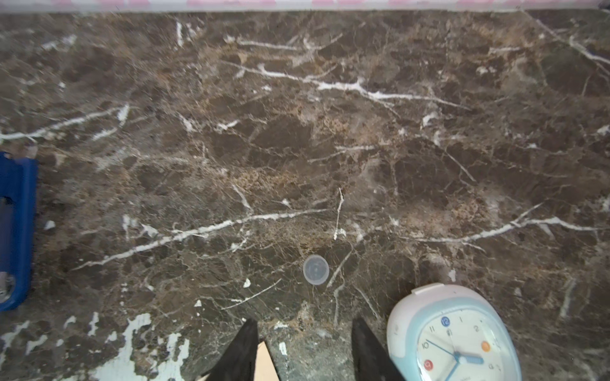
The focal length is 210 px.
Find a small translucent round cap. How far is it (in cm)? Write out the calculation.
Pixel: (315, 269)
Endpoints: (303, 276), (327, 264)
Size in the image = √((327 − 303)² + (276 − 264)²) = 27 px
Physical size ≈ 2.8 cm
Depth = focal length × physical size ÷ size in the image = 210 × 2.8 ÷ 27 = 21.8 cm
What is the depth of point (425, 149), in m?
0.259
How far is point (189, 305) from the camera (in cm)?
21.9
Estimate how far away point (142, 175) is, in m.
0.251
